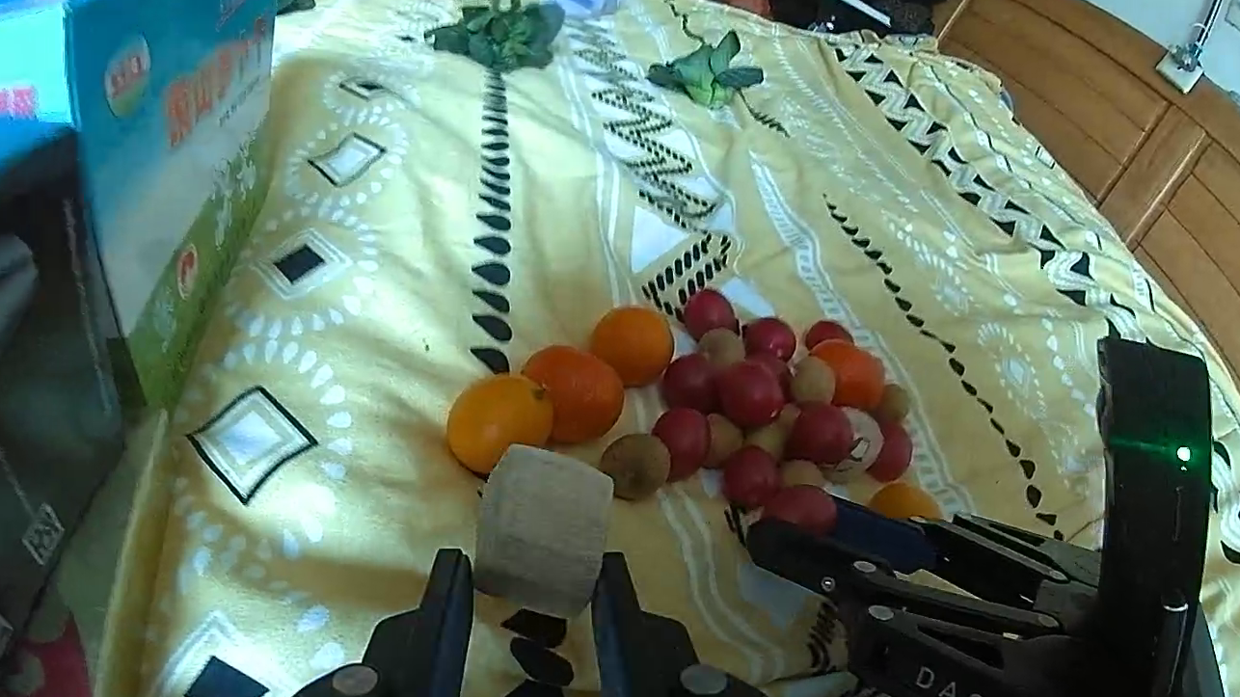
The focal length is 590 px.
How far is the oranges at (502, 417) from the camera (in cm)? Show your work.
Physical span ≈ 3.9 cm
Endpoints: (445, 446), (548, 395)
Apparent span = √((548 - 445)² + (446 - 395)²) = 115 px
Distance = focal length · physical span / apparent span = 590 · 3.9 / 115 = 20.0 cm
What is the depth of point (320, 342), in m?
0.215
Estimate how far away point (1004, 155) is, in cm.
61.6
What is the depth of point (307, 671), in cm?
13.9
